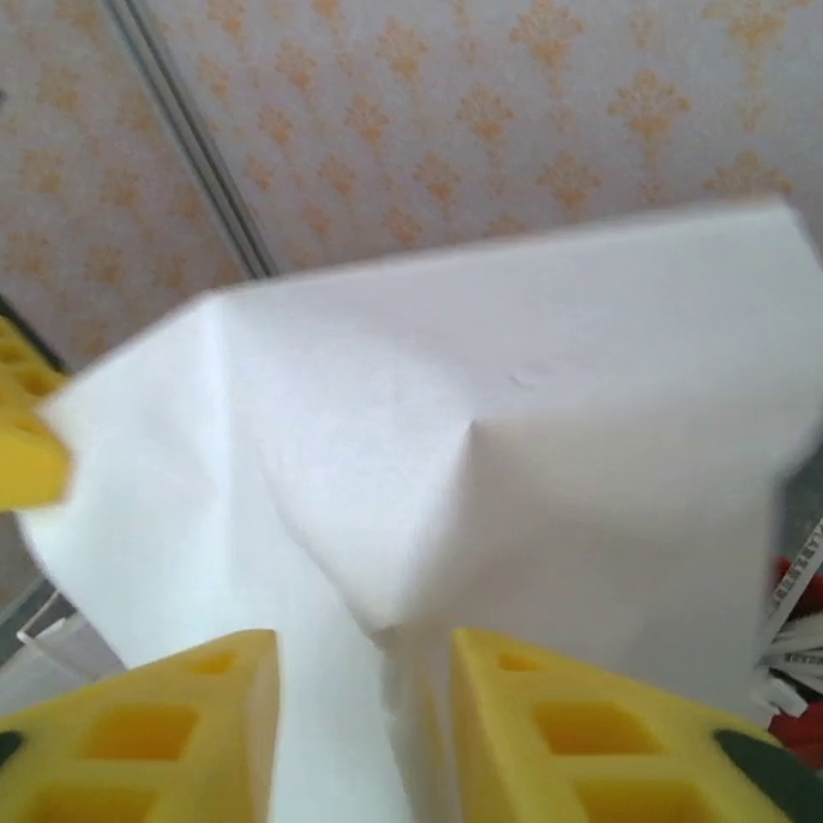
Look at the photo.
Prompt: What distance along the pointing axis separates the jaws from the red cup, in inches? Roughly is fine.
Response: The red cup lies ahead of the gripper tips, along the gripper axis, by 7 inches.

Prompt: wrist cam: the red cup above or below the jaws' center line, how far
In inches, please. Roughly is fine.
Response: Aligning the fingers with the red cup, as seen in the wrist camera, takes a vertical move of 9 inches down.

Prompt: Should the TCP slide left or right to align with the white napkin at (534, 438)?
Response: In the photo, the white napkin at (534, 438) is found to the right of the gripper.

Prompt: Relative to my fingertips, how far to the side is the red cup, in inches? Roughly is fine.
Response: The lateral offset of the red cup from the gripper fingertips is 9 inches right.

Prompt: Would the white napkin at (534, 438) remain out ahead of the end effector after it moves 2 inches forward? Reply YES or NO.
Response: NO

